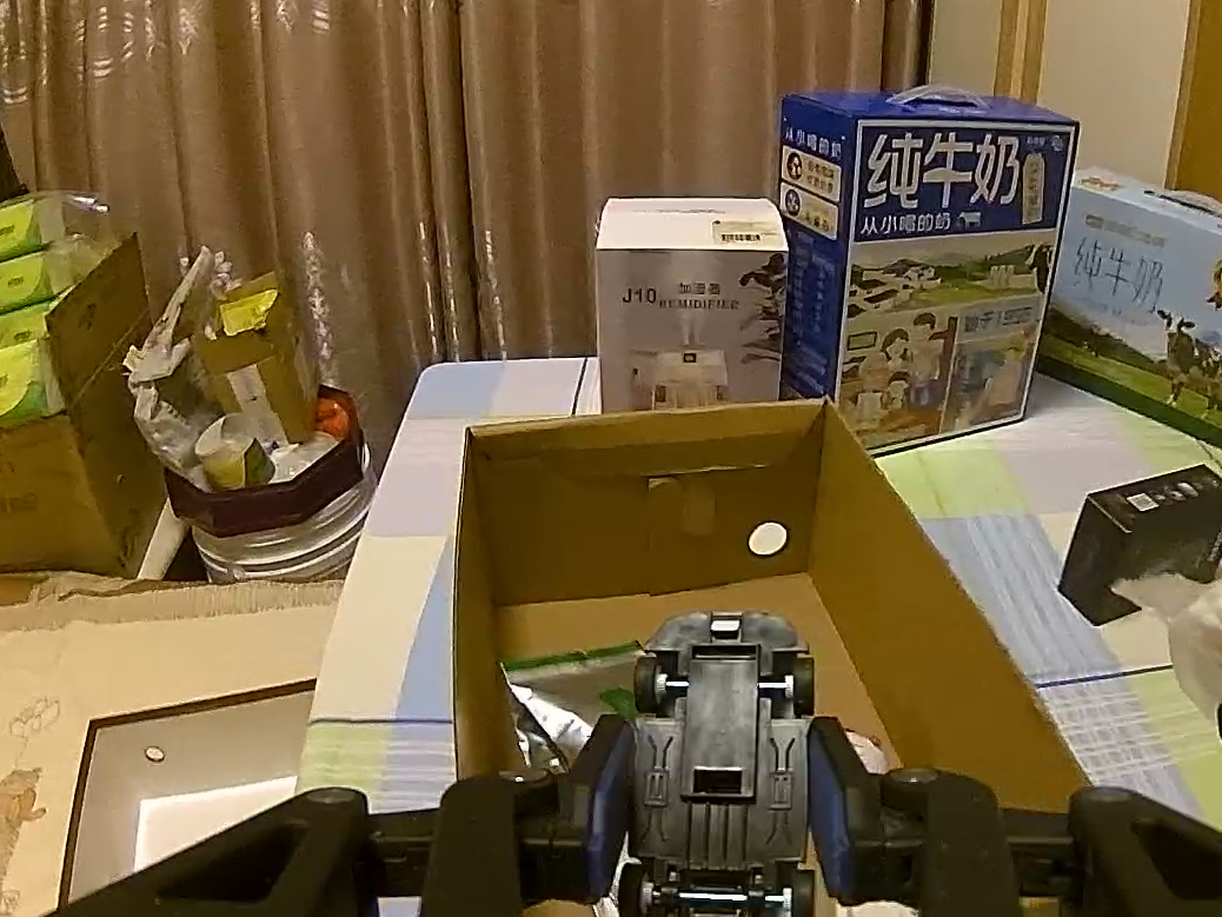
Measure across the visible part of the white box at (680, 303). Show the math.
Real span ≈ 13.3 cm
Edges: (596, 305), (784, 302)
Span in the image = √((784 - 596)² + (305 - 302)²) = 188 px
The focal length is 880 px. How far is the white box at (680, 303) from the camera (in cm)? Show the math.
Distance = focal length · real span / span in the image = 880 · 13.3 / 188 = 62.3 cm
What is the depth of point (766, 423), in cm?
50.6
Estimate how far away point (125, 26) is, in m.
1.188
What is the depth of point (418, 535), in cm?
60.6
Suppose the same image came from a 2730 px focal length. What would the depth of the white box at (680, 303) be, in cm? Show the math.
Distance = focal length · real span / span in the image = 2730 · 13.3 / 188 = 193.1 cm
